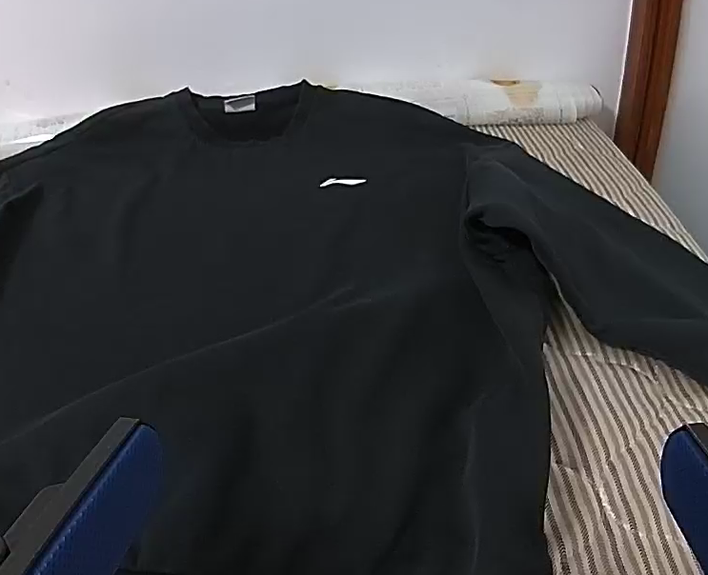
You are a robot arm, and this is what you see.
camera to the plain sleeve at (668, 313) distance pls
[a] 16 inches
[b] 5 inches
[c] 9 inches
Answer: [a] 16 inches
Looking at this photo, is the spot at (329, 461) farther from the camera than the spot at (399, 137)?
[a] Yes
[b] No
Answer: [b] No
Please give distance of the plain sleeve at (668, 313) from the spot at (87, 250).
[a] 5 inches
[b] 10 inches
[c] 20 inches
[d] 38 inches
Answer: [c] 20 inches
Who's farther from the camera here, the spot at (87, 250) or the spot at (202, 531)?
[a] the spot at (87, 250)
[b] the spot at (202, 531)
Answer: [a] the spot at (87, 250)
